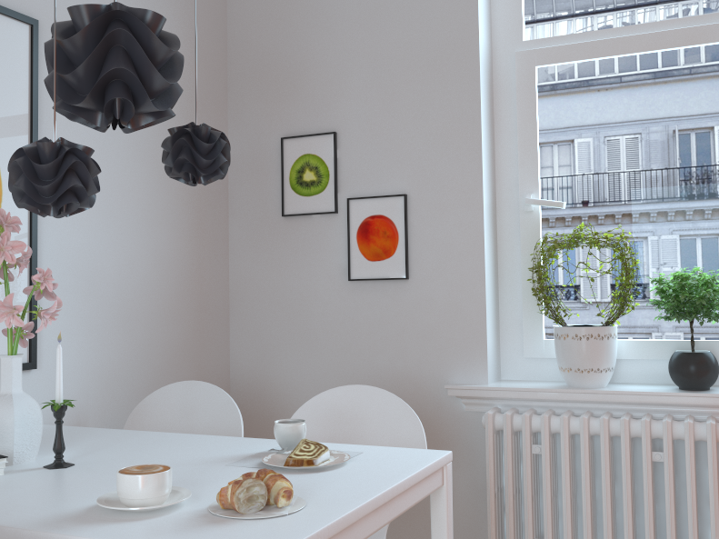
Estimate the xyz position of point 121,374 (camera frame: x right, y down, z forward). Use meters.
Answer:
(-0.81, 0.36, 2.76)

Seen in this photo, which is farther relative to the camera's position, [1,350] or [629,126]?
[629,126]

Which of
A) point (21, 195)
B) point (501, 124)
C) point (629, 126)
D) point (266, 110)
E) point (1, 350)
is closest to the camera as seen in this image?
point (21, 195)

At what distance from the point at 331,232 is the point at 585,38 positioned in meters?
1.20

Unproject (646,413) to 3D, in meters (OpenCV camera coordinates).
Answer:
(0.95, 0.47, 2.67)

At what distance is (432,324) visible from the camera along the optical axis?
9.83ft

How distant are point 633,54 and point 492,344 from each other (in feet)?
3.83

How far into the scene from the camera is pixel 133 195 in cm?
283

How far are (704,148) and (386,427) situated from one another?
1492 mm

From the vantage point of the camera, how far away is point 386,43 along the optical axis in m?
3.10

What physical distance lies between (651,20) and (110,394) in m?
2.31

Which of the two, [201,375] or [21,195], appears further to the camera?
[201,375]

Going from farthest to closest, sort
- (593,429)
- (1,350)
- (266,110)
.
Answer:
(266,110)
(593,429)
(1,350)

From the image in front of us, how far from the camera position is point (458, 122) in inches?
117

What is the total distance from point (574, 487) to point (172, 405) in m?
1.38

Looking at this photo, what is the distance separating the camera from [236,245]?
11.0ft

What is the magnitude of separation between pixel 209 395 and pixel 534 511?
1.15 metres

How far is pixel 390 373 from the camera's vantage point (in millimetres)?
3061

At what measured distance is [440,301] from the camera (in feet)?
9.79

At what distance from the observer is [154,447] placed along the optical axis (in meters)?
1.98

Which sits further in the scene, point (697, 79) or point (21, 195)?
point (697, 79)

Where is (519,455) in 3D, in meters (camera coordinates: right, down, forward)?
(0.56, 0.65, 2.83)

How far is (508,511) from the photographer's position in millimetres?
2725
